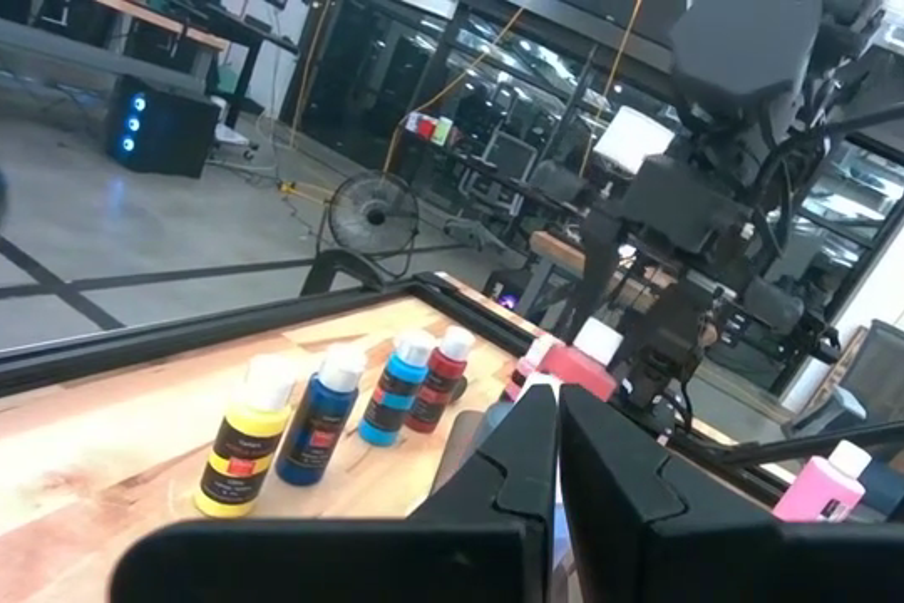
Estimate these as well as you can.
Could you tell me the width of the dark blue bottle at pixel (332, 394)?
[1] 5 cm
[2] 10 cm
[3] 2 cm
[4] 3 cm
[4]
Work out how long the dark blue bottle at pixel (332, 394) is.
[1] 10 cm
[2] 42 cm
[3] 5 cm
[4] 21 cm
[1]
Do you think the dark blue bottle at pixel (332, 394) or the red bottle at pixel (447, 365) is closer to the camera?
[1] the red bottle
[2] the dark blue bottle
[2]
